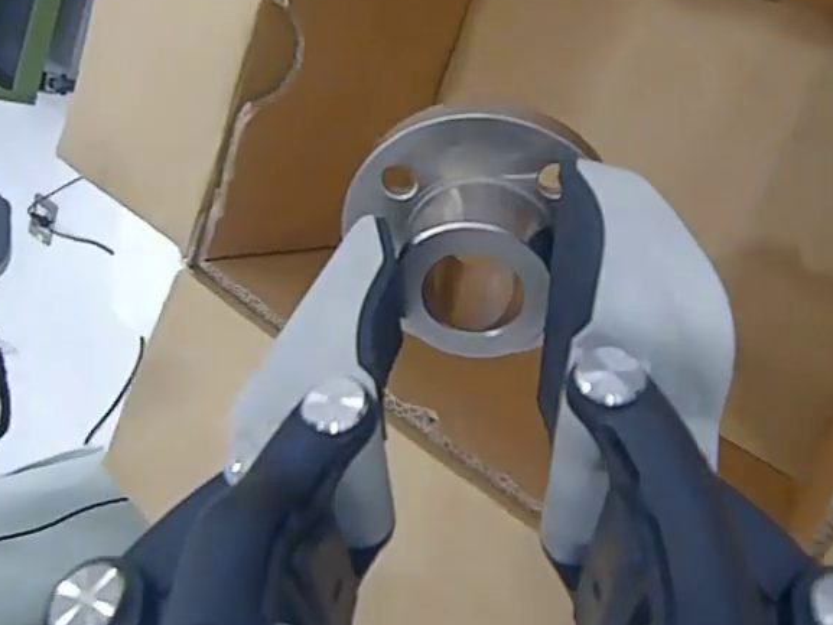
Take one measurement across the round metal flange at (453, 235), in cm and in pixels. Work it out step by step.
Real span ≈ 4.5 cm
Opposite edges: (424, 340), (489, 109)
Span in pixels = √((489 - 424)² + (340 - 109)²) = 240 px
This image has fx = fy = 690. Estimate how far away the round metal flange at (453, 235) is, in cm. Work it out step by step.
Distance = focal length · real span / span in pixels = 690 · 4.5 / 240 = 12.9 cm
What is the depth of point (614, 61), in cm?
39.1
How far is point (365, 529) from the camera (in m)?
0.088
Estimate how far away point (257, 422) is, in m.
0.087
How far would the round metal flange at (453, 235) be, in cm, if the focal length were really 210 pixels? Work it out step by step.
Distance = focal length · real span / span in pixels = 210 · 4.5 / 240 = 3.9 cm
